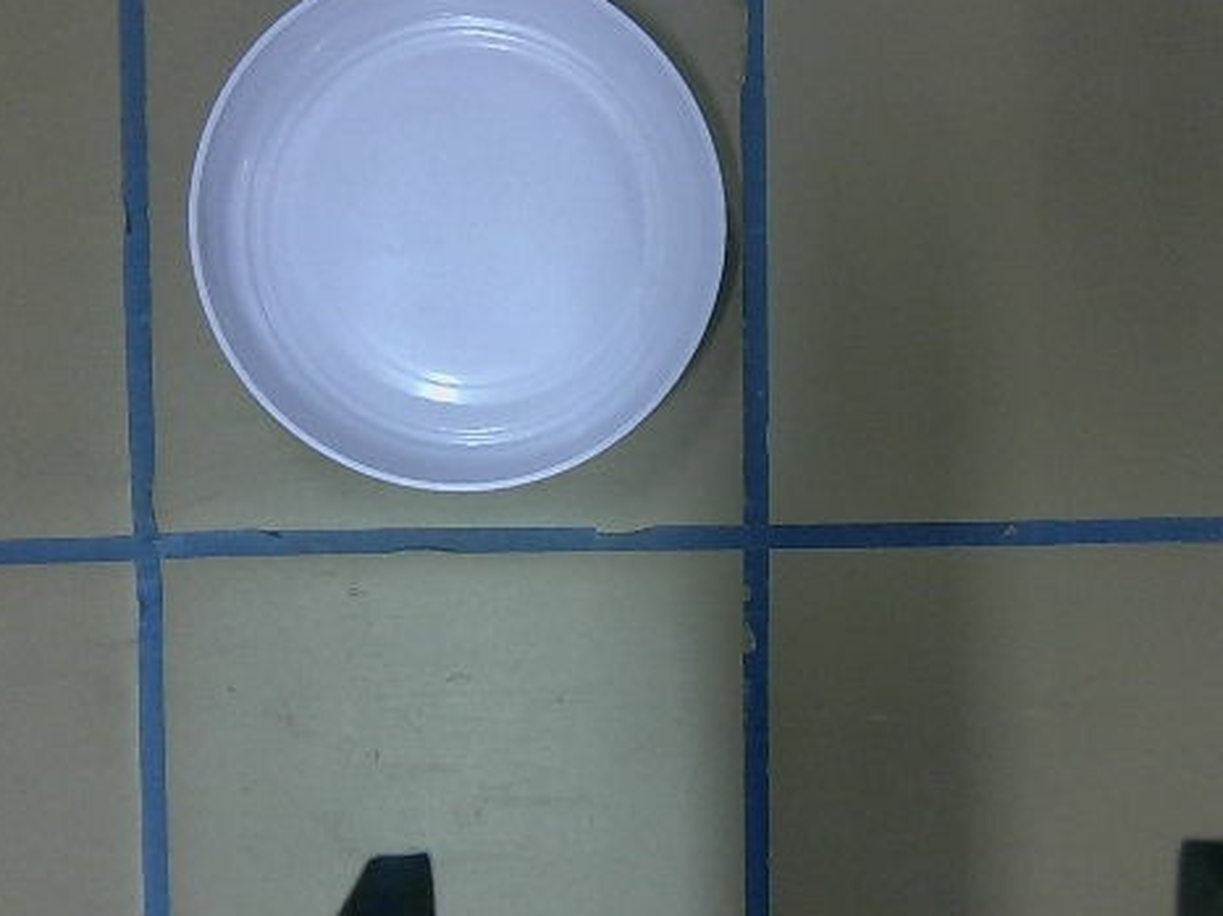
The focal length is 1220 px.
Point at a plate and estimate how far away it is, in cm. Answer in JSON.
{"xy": [463, 211], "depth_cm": 47.7}
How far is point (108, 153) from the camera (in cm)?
47.9
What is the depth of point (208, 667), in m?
0.49
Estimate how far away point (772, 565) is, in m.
0.49
